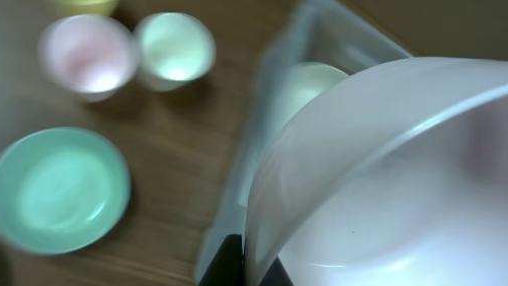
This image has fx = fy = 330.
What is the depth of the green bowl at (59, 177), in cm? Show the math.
Real span ≈ 13.0 cm
Edges: (58, 128), (58, 253)
Span in pixels = 253 - 128 = 125 px
Depth = focal length · real span / span in pixels = 330 · 13.0 / 125 = 34.3 cm
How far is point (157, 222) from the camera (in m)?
0.391
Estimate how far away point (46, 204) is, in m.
0.343
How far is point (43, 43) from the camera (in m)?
0.368
